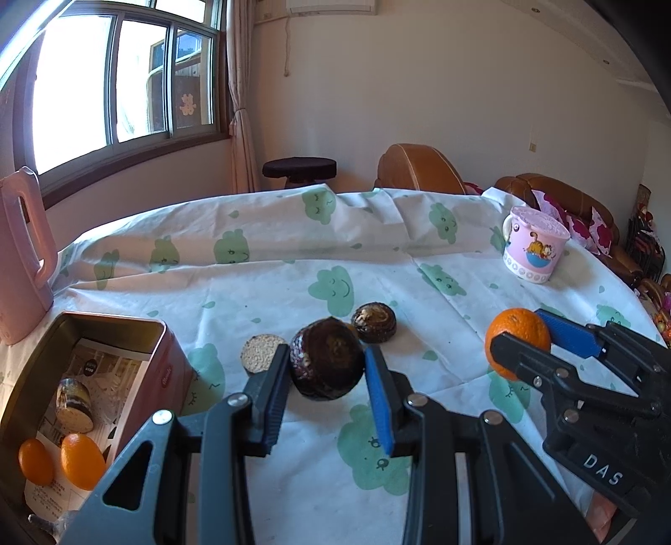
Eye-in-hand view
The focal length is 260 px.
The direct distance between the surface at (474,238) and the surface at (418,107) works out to 86.4 inches.
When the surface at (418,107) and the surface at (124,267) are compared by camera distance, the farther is the surface at (418,107).
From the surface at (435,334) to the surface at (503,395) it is 3.1 inches.
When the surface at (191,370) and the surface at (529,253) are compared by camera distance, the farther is the surface at (529,253).
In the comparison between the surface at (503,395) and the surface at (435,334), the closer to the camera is the surface at (503,395).
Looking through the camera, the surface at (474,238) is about 13.3 inches away.
